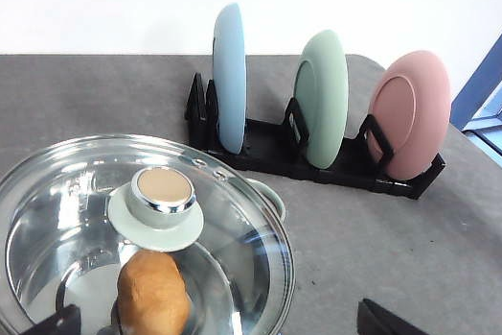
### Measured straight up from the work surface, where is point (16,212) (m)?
0.13 metres

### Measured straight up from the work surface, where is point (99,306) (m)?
0.02 metres

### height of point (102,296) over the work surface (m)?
0.02 metres

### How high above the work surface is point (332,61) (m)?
0.19 metres

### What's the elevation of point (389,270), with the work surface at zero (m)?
0.00 metres

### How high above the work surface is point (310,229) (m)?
0.00 metres

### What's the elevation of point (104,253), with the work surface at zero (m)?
0.04 metres

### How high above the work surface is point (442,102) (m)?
0.18 metres

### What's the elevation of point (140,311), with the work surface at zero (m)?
0.10 metres

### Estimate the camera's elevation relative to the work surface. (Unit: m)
0.41 metres

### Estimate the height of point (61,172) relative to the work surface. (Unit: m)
0.13 metres

